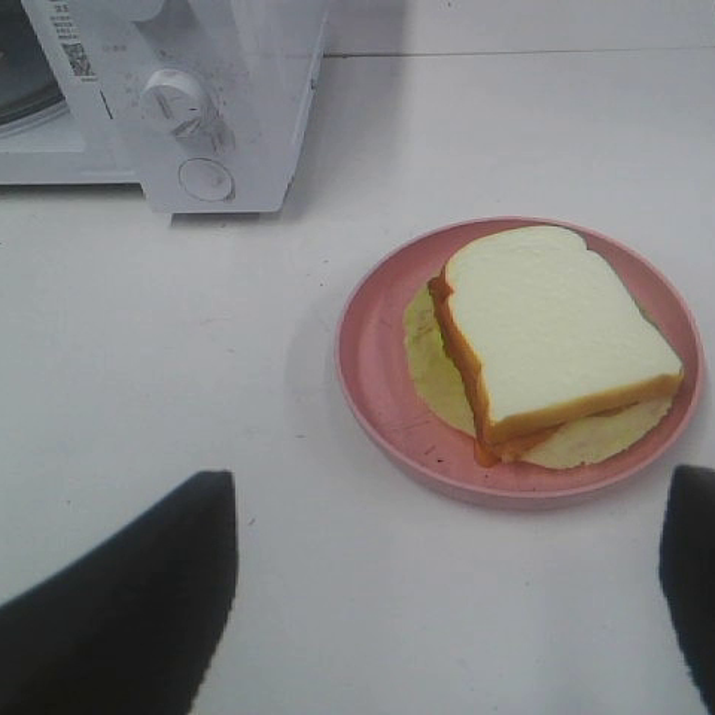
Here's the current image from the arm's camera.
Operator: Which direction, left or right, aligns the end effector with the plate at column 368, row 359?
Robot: left
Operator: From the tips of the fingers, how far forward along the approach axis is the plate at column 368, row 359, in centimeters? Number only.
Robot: 31.4
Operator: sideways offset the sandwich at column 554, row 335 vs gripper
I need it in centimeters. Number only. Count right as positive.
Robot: 6.3
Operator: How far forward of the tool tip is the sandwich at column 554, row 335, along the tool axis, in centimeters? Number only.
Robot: 27.2
